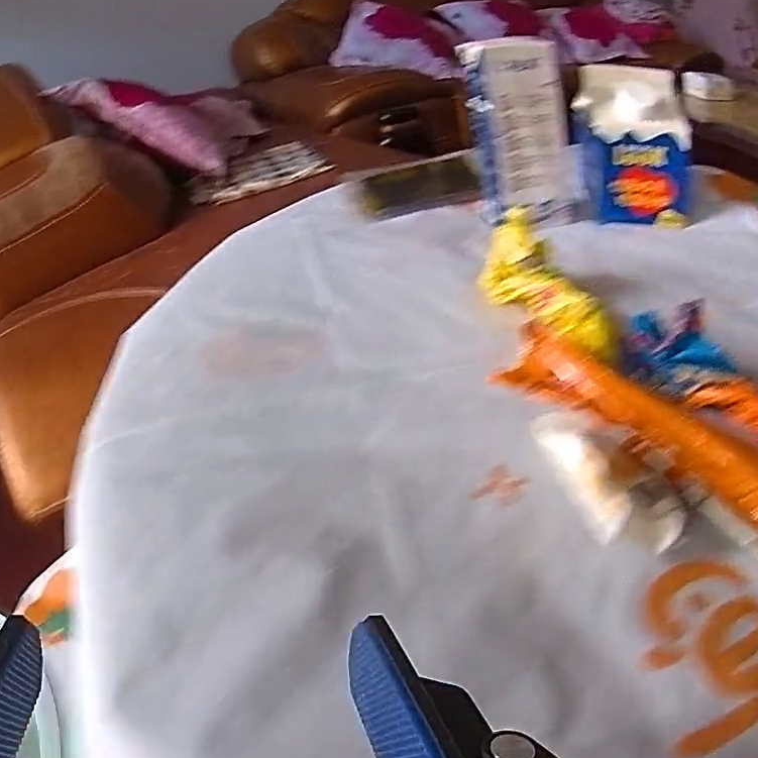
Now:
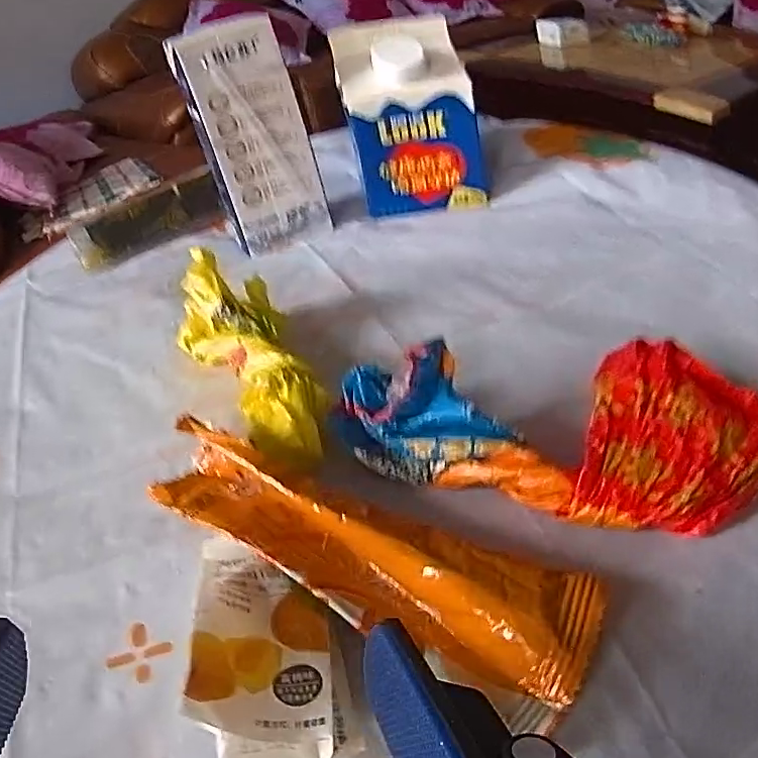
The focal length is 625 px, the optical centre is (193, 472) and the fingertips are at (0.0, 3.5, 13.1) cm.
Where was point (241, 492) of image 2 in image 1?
[576, 381]
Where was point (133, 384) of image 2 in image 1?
[438, 304]
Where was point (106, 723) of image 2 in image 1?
[484, 531]
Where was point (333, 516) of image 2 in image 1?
[648, 400]
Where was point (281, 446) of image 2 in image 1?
[591, 358]
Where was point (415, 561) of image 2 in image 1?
[706, 437]
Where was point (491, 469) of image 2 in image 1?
[726, 394]
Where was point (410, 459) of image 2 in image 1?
[672, 382]
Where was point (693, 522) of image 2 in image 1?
out of view
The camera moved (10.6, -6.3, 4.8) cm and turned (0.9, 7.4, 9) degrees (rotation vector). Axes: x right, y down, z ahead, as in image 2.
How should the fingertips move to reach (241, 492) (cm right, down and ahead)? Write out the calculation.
Match in image 1: (576, 381)
Lens distortion: too large to triangulate
Depth ≈ 19.4 cm
Right of the camera = (x - centre x) · depth / focal length = (241 - 193) · 19.4 / 625 = 1.5 cm
Down from the camera = (y - centre y) · depth / focal length = (492 - 472) · 19.4 / 625 = 0.6 cm
Offset = (right, down, depth) - fingertips = (1.5, 0.6, 19.4) - (0.0, 3.5, 13.1) = (1.5, -2.9, 6.3) cm
If I closed now, would that point be between the fingertips? no
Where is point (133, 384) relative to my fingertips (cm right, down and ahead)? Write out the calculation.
Match in image 1: (438, 304)
Lens distortion: too large to triangulate
Depth ≈ 28.5 cm
Right of the camera = (x - centre x) · depth / focal length = (133 - 193) · 28.5 / 625 = -2.7 cm
Down from the camera = (y - centre y) · depth / focal length = (384 - 472) · 28.5 / 625 = -4.0 cm
Offset = (right, down, depth) - fingertips = (-2.7, -4.0, 28.5) - (0.0, 3.5, 13.1) = (-2.7, -7.5, 15.4) cm
If I closed now, would that point be between the fingertips? no
